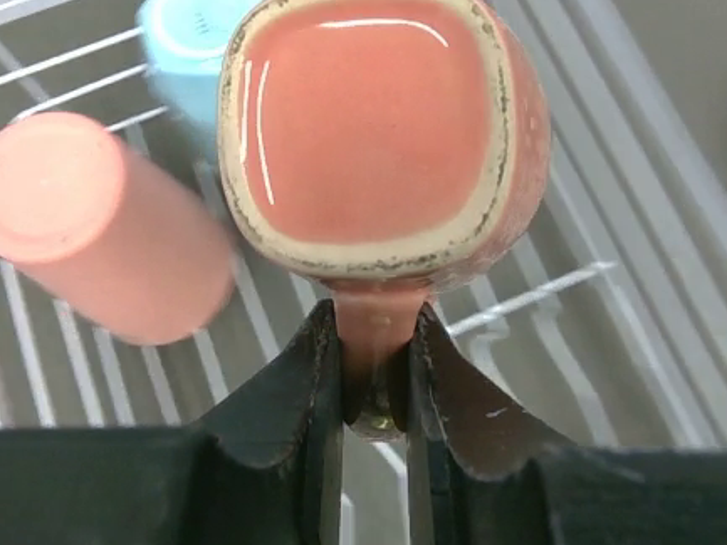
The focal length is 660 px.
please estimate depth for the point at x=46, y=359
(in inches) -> 14.8 in
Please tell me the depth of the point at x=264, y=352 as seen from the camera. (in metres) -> 0.369 m
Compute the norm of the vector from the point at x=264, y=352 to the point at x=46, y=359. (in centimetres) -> 12.5 cm
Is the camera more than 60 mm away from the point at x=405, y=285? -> yes
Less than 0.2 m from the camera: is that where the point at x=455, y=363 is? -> yes
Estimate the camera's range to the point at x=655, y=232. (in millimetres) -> 391 mm
